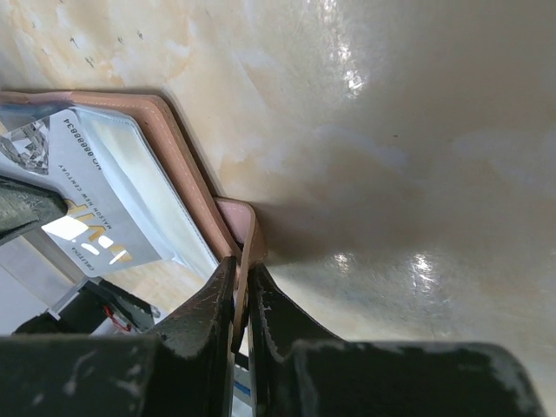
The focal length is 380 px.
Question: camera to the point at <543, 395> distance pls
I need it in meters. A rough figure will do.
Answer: 0.10 metres

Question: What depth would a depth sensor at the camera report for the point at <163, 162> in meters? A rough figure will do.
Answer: 0.12 metres

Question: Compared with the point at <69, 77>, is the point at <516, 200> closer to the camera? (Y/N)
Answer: Y

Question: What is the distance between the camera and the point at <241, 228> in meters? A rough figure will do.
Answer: 0.13 metres

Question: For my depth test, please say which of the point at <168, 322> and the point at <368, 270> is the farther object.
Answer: the point at <368, 270>

